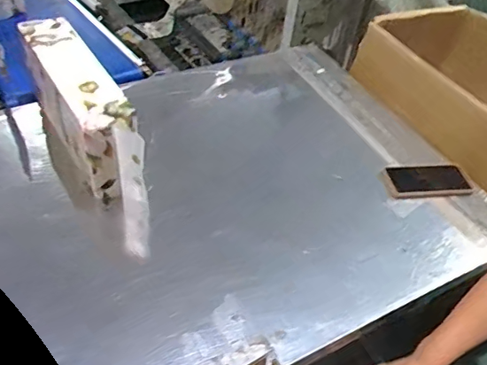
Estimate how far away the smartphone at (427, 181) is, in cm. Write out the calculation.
Opposite edges: (384, 182), (467, 179)
Real size across the line of sight ≈ 16.1 cm
Size in pixels = √((467 − 384)² + (182 − 179)²) = 83 px
Focal length ≈ 500 px
Distance from the camera = focal length × real size / size in pixels = 500 × 16.1 / 83 = 97.0 cm
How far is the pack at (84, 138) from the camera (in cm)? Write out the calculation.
Opposite edges: (66, 20), (125, 252)
Real size across the line of sight ≈ 44.0 cm
Size in pixels = √((125 − 66)² + (252 − 20)²) = 239 px
Distance from the camera = focal length × real size / size in pixels = 500 × 44.0 / 239 = 92.1 cm
